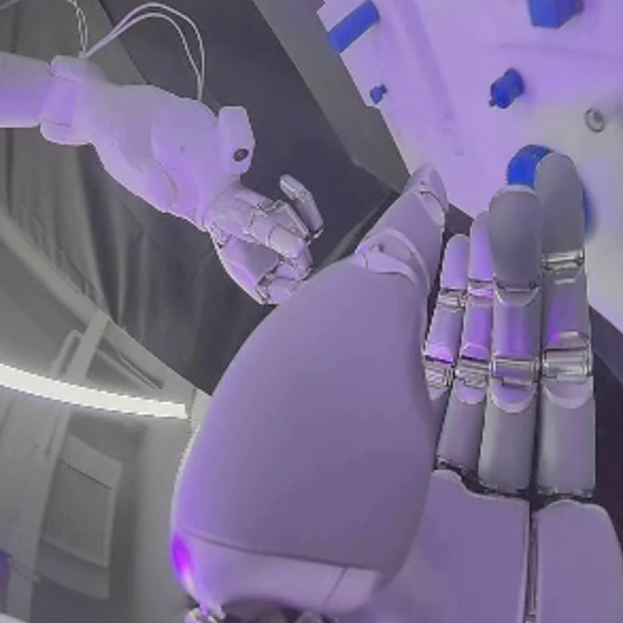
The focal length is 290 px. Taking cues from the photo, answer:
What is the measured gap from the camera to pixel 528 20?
7.4cm

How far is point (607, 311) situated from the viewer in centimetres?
13.1

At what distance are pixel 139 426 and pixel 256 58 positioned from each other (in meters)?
2.179

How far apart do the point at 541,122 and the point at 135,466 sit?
2.377 m

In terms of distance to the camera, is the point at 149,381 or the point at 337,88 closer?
the point at 337,88

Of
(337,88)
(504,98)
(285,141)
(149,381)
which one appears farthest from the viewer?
(149,381)

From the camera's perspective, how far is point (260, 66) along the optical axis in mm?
873

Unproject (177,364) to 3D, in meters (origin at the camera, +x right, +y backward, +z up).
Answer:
(-0.688, -1.403, -0.213)

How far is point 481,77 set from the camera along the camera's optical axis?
13.3cm

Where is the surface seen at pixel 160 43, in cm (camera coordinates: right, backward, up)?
(-55.9, -77.4, 71.2)

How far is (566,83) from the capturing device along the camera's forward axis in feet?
0.260

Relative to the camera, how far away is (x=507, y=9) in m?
0.080

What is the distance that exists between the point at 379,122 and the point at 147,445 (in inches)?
87.53

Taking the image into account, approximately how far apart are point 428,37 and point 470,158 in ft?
0.320

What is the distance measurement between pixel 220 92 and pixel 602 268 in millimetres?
1105

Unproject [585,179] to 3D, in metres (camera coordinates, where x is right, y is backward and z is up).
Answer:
(0.145, -0.100, 0.059)

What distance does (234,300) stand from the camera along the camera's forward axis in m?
1.328

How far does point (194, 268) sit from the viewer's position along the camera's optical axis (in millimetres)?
1219

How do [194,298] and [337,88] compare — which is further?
[194,298]

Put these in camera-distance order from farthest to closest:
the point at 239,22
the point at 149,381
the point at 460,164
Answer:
the point at 149,381 → the point at 239,22 → the point at 460,164

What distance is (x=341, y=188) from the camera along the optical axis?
110.0 centimetres

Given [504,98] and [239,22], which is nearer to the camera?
[504,98]

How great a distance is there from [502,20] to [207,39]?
1.033 metres
